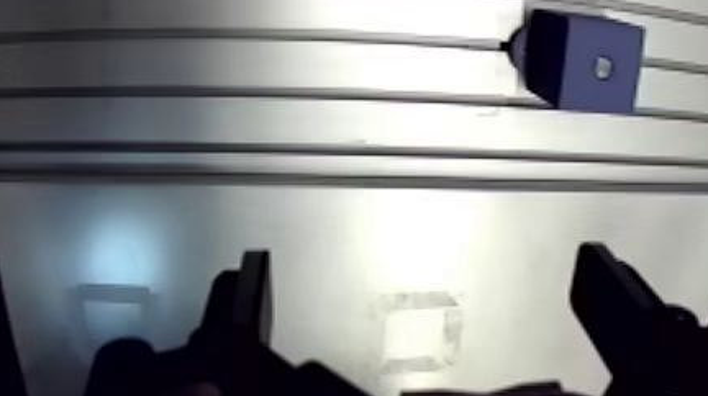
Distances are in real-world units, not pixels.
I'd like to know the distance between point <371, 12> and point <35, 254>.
Approximately 0.378m.
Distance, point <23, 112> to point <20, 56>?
They're about 0.051m apart.
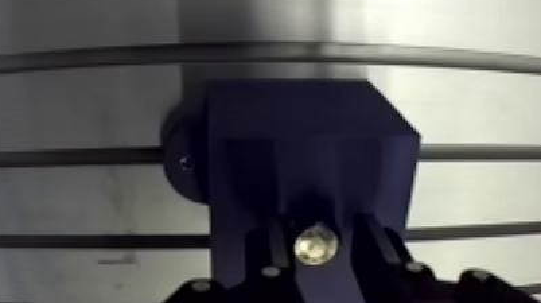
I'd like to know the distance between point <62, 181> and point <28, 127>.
Approximately 0.033m.
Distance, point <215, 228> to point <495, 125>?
They're about 0.163m apart.
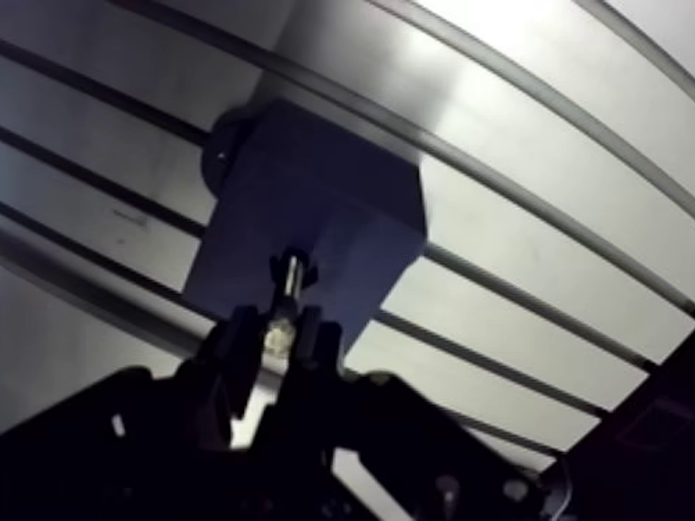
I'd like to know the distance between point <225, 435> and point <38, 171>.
Approximately 0.219m.
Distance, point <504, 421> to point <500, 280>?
They're about 0.113m apart.
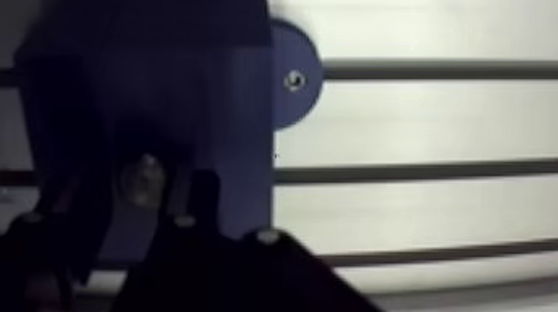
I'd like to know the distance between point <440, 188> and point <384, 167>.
Approximately 0.029m.
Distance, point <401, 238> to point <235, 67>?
They're about 0.159m apart.
